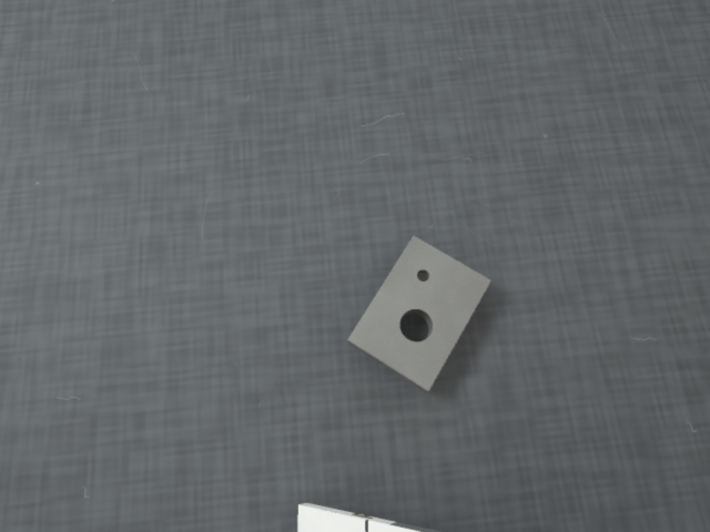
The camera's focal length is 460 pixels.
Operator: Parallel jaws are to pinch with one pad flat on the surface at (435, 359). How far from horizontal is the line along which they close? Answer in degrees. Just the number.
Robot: 90
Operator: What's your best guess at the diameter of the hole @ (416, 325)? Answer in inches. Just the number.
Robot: 0.7
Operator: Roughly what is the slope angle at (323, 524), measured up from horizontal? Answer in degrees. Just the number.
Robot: 43
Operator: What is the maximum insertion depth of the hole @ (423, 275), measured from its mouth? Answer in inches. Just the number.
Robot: 0.2
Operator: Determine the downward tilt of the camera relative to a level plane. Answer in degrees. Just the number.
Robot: 74
